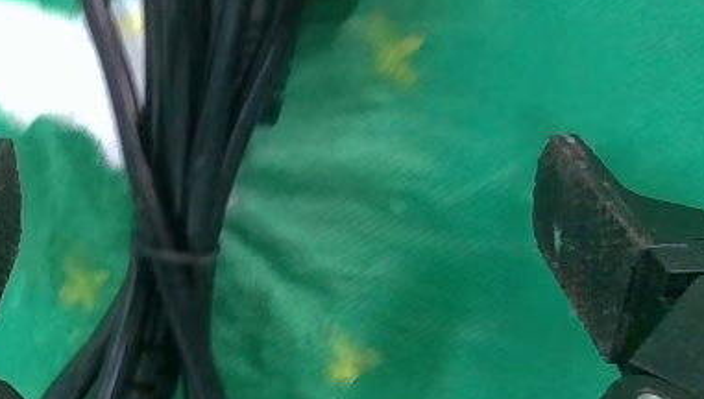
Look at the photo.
[INFO] pixel x=209, y=331 camera depth: 183 mm
[INFO] pixel x=477, y=342 distance from viewpoint: 183 mm
[INFO] pixel x=477, y=342 / pixel x=625, y=126 distance: 55 mm
[INFO] depth of pixel x=130, y=207: 179 mm
